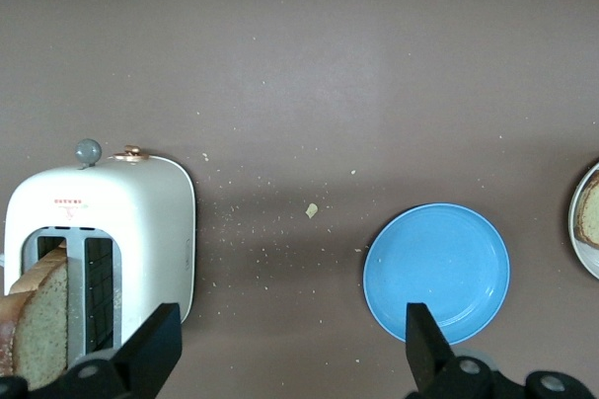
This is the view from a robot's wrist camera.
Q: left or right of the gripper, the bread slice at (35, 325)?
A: Going by the photo, left.
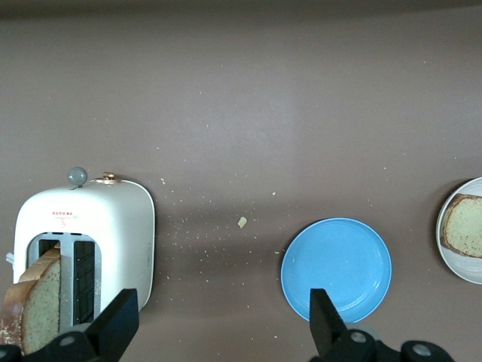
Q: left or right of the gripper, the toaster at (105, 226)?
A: Going by the photo, left.
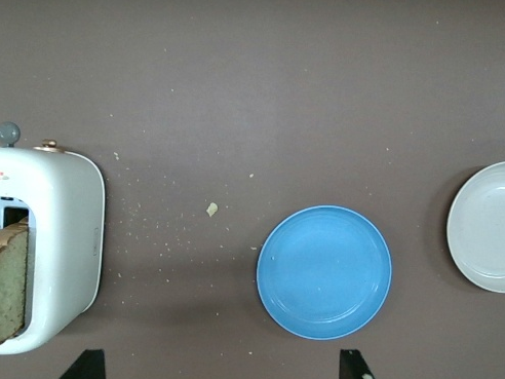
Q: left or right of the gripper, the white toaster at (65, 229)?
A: Going by the photo, left.
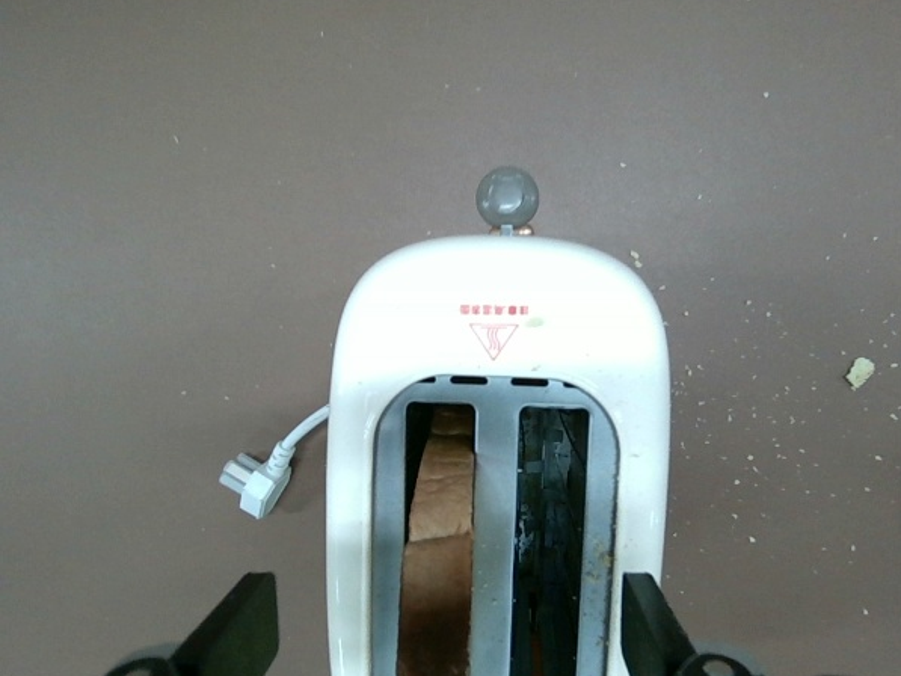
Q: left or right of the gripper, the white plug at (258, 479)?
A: Going by the photo, left.
